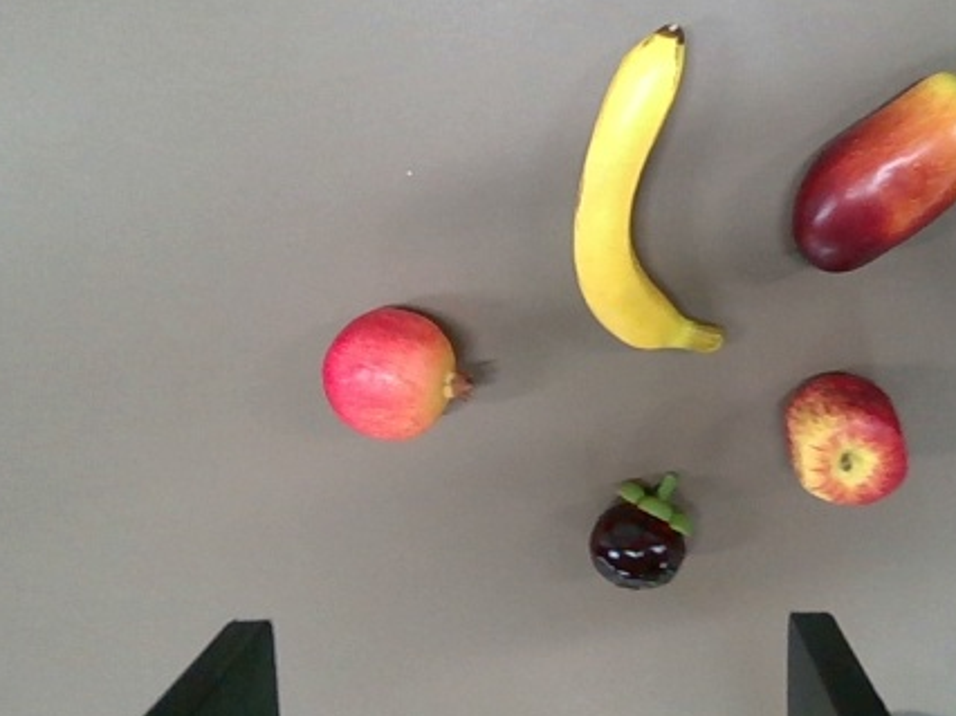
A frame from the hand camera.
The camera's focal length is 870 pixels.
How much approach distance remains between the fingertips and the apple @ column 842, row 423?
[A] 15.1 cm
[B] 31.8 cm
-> [B]
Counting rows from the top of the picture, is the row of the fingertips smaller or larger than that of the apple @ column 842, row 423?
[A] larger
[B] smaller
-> [A]
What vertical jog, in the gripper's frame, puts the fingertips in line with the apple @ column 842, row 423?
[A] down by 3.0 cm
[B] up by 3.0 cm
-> [A]
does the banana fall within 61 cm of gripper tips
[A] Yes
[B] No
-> [A]
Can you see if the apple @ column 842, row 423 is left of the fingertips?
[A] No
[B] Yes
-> [A]
